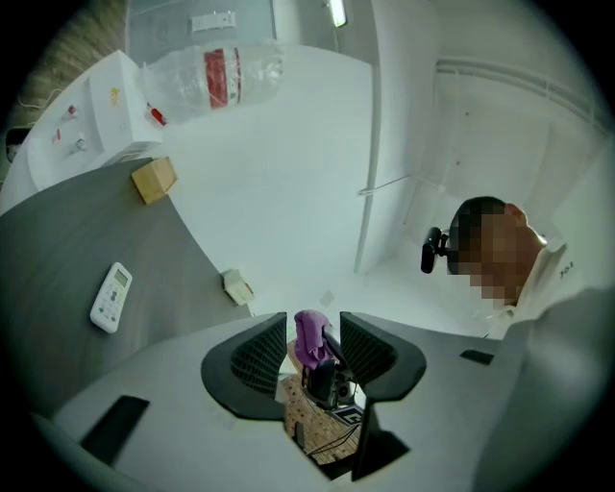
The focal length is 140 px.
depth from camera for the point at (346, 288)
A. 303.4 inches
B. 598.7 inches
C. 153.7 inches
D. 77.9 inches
D
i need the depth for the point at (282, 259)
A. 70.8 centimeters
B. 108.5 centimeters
B
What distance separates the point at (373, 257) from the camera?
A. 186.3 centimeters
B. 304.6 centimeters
A
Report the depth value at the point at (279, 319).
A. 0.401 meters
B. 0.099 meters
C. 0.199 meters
B
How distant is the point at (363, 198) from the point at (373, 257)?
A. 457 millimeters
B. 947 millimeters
B
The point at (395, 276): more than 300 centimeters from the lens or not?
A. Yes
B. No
B
